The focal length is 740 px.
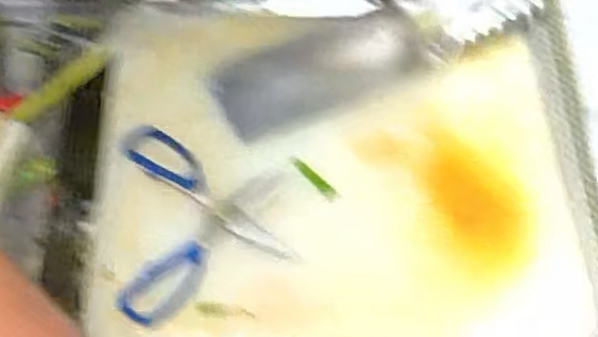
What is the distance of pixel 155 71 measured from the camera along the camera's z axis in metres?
0.69

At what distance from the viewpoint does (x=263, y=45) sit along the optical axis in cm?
70.7

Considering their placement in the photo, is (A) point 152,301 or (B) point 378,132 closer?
(A) point 152,301

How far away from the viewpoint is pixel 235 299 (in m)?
0.57

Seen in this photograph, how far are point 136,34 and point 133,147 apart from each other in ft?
0.47

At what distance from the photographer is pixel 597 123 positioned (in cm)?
165.1

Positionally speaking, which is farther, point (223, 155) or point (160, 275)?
point (223, 155)

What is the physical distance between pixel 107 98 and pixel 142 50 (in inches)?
2.57

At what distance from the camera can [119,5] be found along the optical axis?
736 mm

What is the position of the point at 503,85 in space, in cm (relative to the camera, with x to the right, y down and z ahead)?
(18.3, -7.4, 66.4)

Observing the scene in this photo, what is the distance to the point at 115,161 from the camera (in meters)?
0.64

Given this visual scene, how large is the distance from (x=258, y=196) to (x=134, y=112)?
5.46 inches

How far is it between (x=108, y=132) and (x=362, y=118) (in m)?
0.23

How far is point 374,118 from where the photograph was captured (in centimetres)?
66.1

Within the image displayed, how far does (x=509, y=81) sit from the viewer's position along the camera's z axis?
66.4 cm

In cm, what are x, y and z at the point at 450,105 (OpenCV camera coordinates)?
(13.5, -5.6, 66.2)

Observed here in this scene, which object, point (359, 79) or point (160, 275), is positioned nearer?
point (160, 275)

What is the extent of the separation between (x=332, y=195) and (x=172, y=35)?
9.24 inches

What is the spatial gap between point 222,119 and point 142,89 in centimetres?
8.1

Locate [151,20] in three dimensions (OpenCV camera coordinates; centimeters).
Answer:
(-14.7, -14.6, 73.4)

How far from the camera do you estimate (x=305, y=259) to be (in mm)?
593
